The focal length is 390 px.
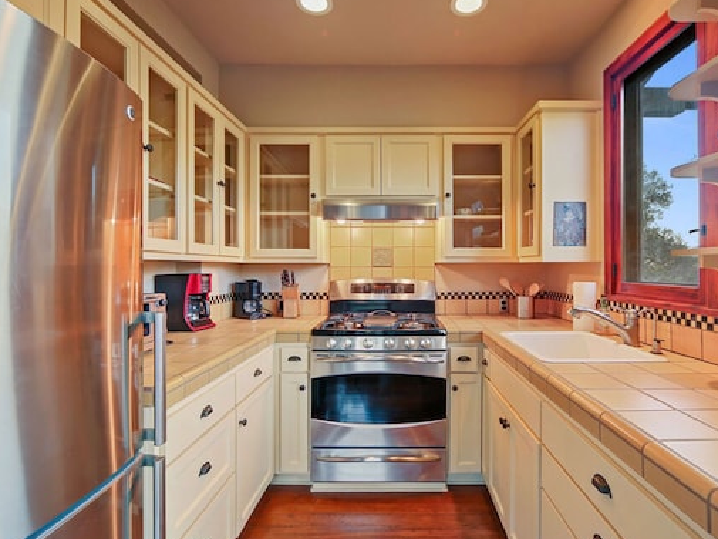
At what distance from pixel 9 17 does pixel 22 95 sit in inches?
4.4

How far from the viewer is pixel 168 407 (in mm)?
1185

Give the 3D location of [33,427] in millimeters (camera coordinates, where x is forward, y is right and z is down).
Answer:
(665, -520, 254)

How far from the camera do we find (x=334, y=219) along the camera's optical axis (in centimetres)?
245

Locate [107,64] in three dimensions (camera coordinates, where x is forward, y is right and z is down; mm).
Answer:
(1401, -852, -700)

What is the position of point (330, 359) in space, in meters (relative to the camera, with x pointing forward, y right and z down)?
(2.13, -0.15, 0.49)

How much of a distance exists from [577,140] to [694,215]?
0.81 meters

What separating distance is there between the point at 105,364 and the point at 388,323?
5.50 ft

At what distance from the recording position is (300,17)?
2187 millimetres

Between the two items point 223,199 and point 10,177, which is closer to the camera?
point 10,177

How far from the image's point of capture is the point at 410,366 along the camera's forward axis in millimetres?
2098

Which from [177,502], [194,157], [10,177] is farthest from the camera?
[194,157]

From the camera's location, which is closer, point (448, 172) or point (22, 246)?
point (22, 246)

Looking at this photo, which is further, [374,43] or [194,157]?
[374,43]

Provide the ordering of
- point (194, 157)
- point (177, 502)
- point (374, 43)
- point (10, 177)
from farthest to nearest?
point (374, 43)
point (194, 157)
point (177, 502)
point (10, 177)

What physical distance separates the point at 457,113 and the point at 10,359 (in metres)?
2.67

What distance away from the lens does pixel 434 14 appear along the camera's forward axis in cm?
209

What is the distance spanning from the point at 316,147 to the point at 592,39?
1.78m

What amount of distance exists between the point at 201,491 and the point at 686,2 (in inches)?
87.0

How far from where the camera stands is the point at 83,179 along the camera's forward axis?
2.50 ft

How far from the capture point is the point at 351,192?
8.17ft

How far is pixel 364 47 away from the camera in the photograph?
2459mm

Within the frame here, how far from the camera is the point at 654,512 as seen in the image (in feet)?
2.33
